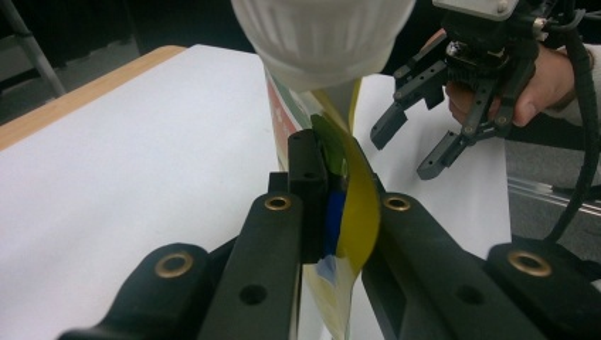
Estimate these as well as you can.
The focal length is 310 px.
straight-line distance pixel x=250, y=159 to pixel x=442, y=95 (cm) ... 20
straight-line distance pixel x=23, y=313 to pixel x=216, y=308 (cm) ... 25
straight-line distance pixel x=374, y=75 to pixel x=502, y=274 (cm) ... 45
